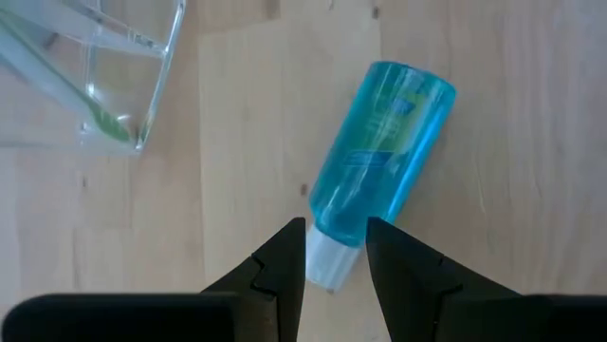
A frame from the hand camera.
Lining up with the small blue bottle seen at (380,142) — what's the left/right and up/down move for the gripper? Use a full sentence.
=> Aligning the claw with the small blue bottle in the gripper's frame takes 17 mm to the right and 28 mm up.
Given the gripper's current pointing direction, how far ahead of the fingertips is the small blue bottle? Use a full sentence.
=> To be level with the small blue bottle, the gripper must still advance 13 mm.
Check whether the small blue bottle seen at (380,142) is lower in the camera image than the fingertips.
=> No.
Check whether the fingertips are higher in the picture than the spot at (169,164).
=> No.
